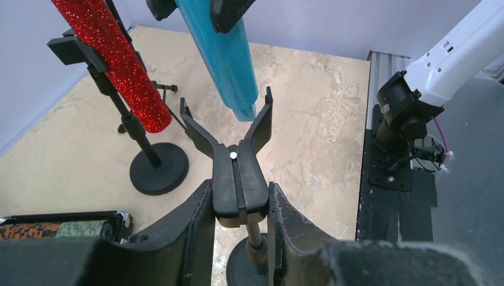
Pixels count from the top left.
Q: how far left-right is the red glitter microphone relative to the hand
Use mm. No need to be exact.
A: left 142 millimetres
Q: What forward distance along the approach axis separates the fingertips from the red glitter microphone? Use mm. No need to be exact.
A: 156 millimetres
